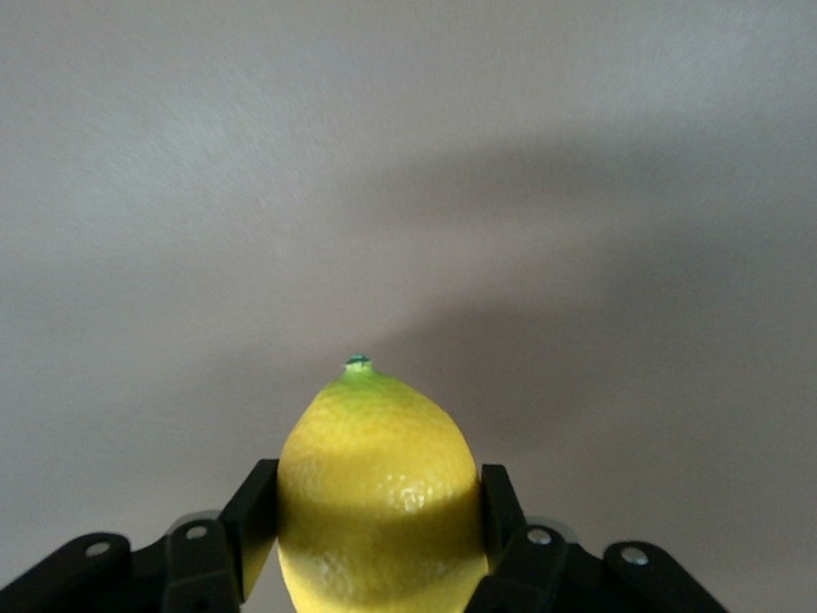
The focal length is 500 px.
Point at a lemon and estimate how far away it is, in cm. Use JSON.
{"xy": [379, 492], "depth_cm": 12.1}
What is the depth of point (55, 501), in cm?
26.8
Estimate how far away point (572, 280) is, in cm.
24.2
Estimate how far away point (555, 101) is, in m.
0.218
